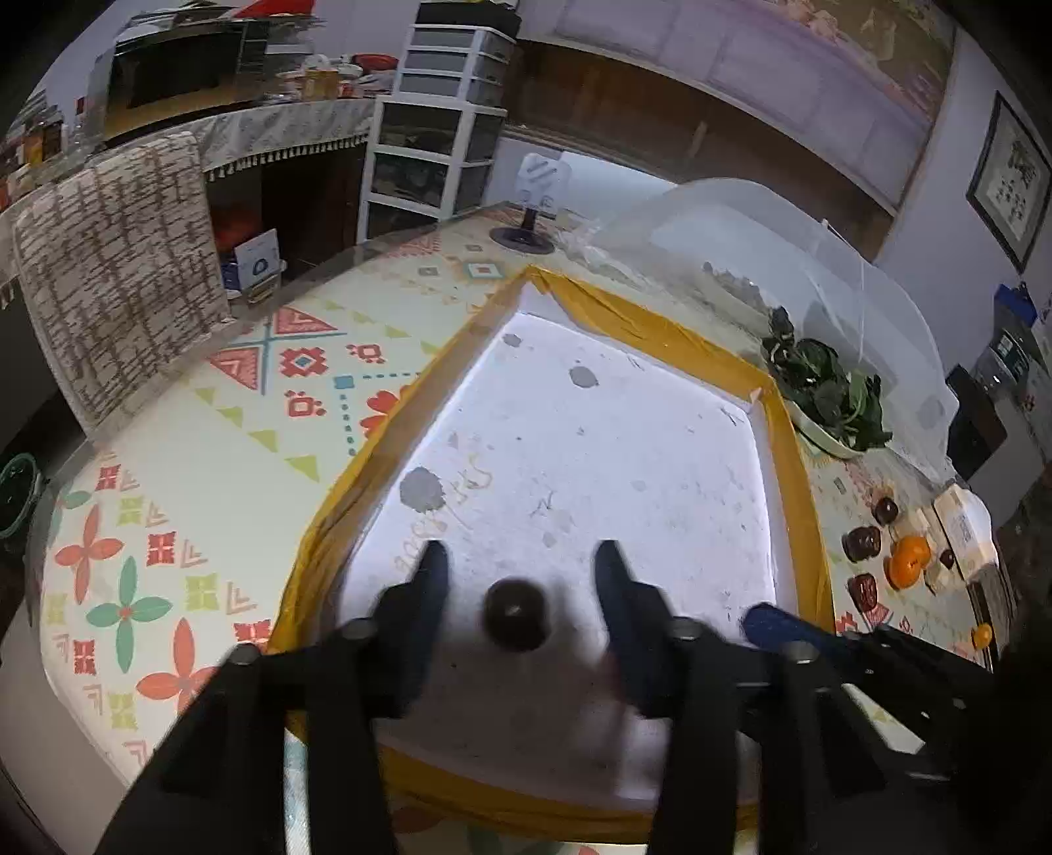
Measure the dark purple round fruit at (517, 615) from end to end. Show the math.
Actual span: about 2.3 cm
Edge pixels: (482, 615), (547, 615)
Span in pixels = 547 - 482 = 65 px
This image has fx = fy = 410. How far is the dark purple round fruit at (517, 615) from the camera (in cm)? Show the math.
Depth = focal length * actual span / span in pixels = 410 * 2.3 / 65 = 14.5 cm
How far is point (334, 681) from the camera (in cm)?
6.1
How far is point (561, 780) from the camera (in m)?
0.11
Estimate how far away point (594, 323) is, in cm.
31.4
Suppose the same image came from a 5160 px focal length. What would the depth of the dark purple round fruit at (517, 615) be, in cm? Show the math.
Depth = focal length * actual span / span in pixels = 5160 * 2.3 / 65 = 182.6 cm
